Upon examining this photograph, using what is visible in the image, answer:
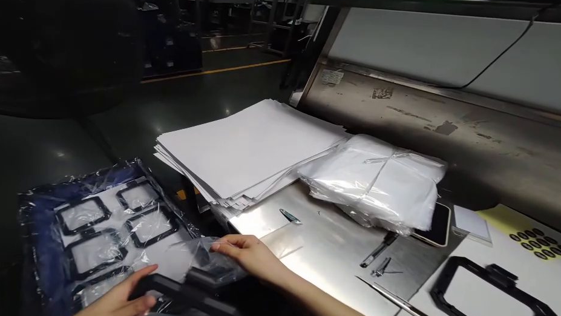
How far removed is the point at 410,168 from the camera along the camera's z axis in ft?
1.778

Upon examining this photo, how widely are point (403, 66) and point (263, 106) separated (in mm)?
390

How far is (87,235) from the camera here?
1.431ft

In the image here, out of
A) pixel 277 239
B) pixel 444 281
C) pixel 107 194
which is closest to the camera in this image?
pixel 277 239

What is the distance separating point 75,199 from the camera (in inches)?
19.72

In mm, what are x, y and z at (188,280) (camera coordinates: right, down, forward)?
(-111, 205, 207)

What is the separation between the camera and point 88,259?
40.0 cm

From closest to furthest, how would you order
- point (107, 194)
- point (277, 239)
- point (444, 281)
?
point (277, 239) → point (444, 281) → point (107, 194)

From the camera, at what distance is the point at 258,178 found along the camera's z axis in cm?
45.3

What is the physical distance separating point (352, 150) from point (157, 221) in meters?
0.647

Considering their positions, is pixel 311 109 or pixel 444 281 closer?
pixel 444 281

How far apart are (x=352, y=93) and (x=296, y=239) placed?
573 mm

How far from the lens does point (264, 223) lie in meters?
0.406

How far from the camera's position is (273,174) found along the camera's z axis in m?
0.479

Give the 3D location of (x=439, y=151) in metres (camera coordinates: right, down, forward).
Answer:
(0.405, -0.021, 0.662)

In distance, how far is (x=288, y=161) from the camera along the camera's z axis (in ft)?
1.739

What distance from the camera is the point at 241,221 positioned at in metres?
0.400

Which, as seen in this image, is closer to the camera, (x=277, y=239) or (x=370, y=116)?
(x=277, y=239)

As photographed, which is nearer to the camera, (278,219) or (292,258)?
(292,258)

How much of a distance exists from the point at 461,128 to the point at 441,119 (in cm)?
4.7

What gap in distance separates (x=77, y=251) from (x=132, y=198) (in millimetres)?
245

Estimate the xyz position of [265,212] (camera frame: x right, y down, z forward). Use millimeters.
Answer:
(-34, 167, 440)

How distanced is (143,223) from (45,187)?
35.3 cm
